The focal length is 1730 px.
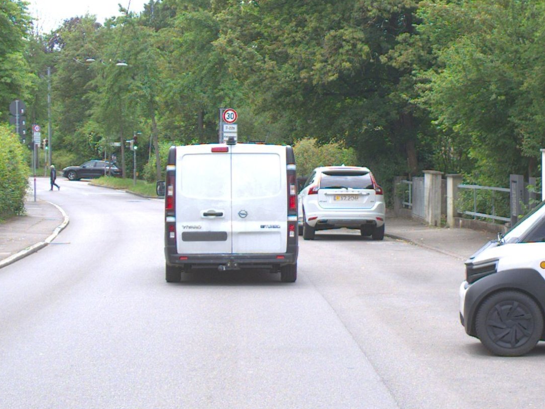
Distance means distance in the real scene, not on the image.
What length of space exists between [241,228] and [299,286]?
1.24m

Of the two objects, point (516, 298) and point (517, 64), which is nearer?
point (516, 298)

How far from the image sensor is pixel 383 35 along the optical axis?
161ft

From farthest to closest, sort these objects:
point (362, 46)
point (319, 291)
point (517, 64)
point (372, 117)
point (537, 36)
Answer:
point (372, 117) → point (362, 46) → point (537, 36) → point (517, 64) → point (319, 291)

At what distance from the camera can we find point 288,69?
1965 inches

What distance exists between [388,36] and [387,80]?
288cm

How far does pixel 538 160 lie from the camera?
37.4m

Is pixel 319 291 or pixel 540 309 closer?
pixel 540 309

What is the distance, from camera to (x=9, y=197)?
47.4 meters

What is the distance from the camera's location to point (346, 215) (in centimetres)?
3865

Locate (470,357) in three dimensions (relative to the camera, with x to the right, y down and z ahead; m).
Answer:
(1.65, 1.27, 14.46)

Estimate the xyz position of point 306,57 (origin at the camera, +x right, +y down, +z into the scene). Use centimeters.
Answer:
(100, -426, 5036)

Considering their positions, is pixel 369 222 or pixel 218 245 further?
pixel 369 222

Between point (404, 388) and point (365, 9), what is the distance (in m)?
38.1

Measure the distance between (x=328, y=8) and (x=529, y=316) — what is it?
127 feet

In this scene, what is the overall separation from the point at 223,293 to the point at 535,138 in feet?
55.5

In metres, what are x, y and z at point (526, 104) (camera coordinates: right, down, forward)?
(5.47, -2.14, 37.35)

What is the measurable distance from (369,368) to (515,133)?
2341cm

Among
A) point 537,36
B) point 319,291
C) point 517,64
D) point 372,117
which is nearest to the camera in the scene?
point 319,291

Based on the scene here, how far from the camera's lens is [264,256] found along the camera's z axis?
2286 cm

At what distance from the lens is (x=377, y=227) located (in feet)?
129

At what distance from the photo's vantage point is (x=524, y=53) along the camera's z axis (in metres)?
35.2

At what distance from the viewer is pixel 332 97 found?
171ft
